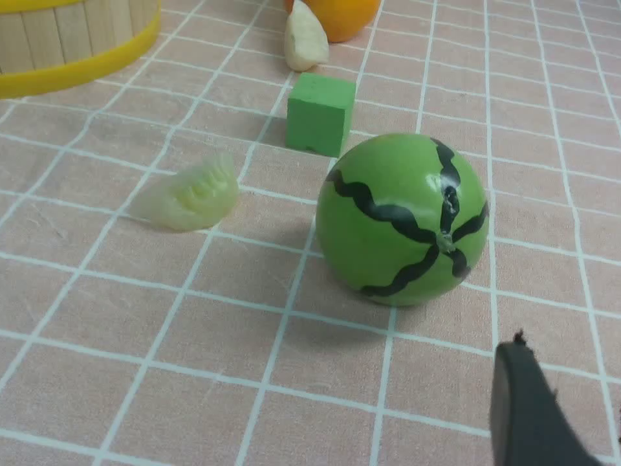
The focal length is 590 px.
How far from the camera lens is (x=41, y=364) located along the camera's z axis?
24.3 centimetres

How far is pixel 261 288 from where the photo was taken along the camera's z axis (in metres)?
0.280

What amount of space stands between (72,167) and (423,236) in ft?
0.680

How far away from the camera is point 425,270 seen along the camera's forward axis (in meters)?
0.236

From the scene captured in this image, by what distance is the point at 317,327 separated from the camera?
265 mm

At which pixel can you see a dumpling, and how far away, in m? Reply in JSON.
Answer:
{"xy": [191, 195], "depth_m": 0.296}

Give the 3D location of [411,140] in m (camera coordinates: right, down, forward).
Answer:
(0.043, -0.039, 0.247)

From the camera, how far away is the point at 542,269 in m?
0.304

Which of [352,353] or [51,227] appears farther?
[51,227]

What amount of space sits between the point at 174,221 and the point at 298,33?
203 millimetres

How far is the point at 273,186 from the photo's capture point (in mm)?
337

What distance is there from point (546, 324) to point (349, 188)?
0.122 meters

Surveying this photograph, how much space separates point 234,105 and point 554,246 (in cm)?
22.2

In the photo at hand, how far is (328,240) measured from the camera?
0.827ft

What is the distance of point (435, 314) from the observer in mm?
276

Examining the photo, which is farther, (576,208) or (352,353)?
(576,208)

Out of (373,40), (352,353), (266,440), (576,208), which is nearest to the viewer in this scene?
(266,440)

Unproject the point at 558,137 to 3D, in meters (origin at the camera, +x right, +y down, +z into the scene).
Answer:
(0.174, -0.067, 0.404)
